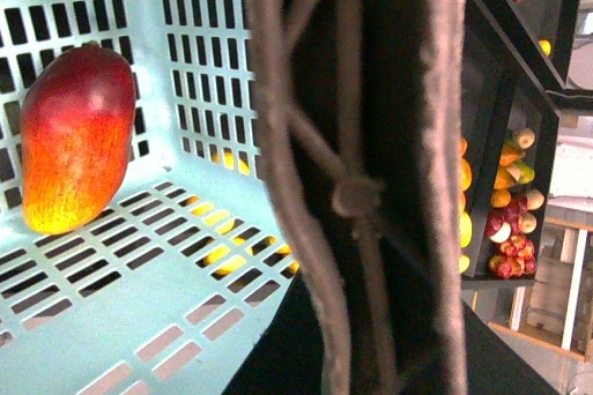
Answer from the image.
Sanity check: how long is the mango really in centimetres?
11
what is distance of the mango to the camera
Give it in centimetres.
25
